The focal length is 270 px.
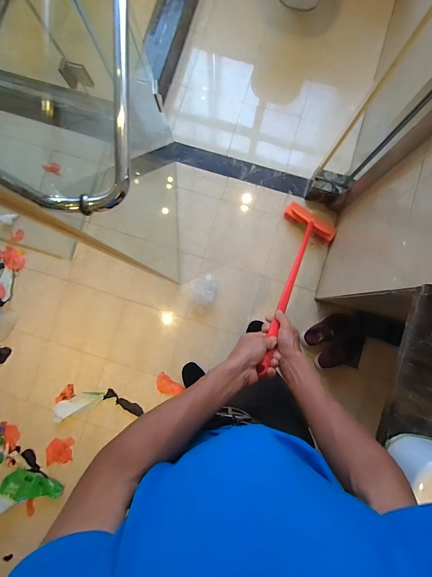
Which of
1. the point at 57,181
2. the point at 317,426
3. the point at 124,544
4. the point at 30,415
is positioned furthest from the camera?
the point at 57,181

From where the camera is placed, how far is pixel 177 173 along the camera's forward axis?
4.187 ft

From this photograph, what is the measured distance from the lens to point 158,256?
128.4 centimetres

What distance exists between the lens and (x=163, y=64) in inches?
46.71

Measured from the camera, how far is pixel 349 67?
1326 mm

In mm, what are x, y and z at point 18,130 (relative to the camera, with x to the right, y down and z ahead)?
(-854, -682, 1171)

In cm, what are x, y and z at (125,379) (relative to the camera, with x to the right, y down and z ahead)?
(-41.2, 41.4, 124.0)

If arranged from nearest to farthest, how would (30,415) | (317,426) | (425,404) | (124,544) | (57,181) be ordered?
1. (124,544)
2. (317,426)
3. (425,404)
4. (30,415)
5. (57,181)

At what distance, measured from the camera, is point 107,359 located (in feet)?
4.121

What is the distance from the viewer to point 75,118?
1278 millimetres

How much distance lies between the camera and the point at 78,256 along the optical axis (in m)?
1.294

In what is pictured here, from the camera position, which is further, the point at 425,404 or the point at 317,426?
the point at 425,404

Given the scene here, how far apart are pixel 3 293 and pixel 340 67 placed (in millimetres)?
1938

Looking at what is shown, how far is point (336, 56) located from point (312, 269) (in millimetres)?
1038

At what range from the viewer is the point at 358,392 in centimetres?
117.4

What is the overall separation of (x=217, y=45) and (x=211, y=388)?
1.687 metres

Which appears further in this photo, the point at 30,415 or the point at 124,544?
the point at 30,415

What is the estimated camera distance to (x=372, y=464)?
0.350 meters

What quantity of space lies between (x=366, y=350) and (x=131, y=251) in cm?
115.5

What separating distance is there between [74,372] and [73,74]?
1170mm

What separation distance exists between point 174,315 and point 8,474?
3.021 ft

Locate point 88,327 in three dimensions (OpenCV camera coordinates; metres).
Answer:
(-0.602, 0.182, 1.281)

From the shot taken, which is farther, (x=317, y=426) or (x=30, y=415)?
(x=30, y=415)
